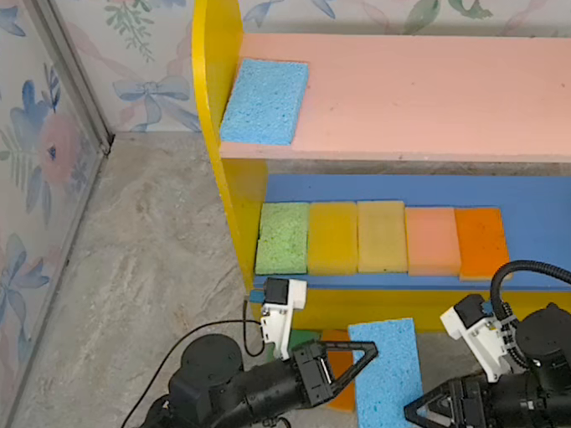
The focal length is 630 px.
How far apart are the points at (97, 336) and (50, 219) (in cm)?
25.4
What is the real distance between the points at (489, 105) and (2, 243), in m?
0.740
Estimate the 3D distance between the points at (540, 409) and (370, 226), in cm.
37.2
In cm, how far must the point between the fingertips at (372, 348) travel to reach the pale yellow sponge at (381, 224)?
21.7
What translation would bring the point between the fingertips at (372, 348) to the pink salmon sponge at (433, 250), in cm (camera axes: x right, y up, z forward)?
8.5, 10.2, 13.5
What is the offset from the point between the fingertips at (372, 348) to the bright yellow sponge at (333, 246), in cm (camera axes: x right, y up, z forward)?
-5.2, 10.7, 14.9
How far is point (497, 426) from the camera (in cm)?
63.3
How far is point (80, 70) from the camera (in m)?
1.127
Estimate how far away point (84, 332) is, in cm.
96.8
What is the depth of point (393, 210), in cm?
90.8
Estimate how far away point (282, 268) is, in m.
0.852
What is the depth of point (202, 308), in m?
0.996
